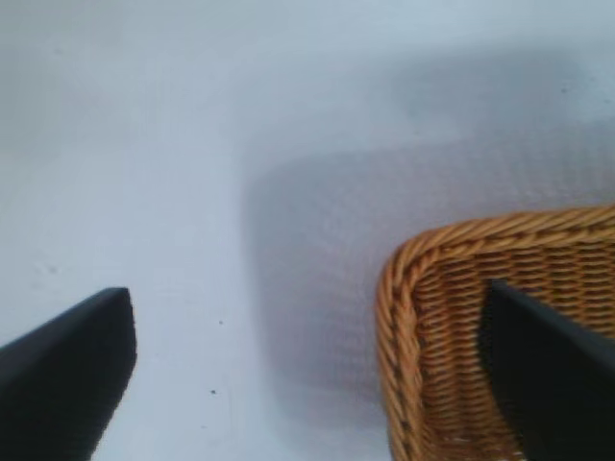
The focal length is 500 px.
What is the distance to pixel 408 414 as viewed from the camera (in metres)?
0.251

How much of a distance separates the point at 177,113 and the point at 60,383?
0.216m

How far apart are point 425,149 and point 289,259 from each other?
0.107 meters

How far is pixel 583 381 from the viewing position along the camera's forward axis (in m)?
0.083

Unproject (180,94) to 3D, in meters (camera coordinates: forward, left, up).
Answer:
(0.283, 0.076, 0.070)

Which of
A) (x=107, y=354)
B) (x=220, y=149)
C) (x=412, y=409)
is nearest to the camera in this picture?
(x=107, y=354)

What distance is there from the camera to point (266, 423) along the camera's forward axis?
31.9 centimetres

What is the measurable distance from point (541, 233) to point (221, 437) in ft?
0.746

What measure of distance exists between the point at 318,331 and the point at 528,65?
0.679 ft

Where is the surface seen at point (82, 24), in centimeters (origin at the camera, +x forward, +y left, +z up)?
(27.2, 12.6, 10.5)

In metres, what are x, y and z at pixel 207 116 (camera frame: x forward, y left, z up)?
(0.287, 0.061, 0.058)

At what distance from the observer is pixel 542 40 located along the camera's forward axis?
299 mm

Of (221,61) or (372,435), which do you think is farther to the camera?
(372,435)

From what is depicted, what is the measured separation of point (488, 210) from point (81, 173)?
0.245 metres

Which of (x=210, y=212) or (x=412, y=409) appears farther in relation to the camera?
(x=210, y=212)

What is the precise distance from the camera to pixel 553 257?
300 millimetres

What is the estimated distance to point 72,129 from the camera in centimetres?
27.9

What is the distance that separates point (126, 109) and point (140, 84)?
0.66 inches

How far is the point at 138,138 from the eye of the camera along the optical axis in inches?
11.19

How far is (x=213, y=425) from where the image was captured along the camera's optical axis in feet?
1.035

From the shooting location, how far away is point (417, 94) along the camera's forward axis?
29.8 centimetres

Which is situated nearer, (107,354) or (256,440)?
(107,354)

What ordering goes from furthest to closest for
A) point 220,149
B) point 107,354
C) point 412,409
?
point 220,149 > point 412,409 > point 107,354
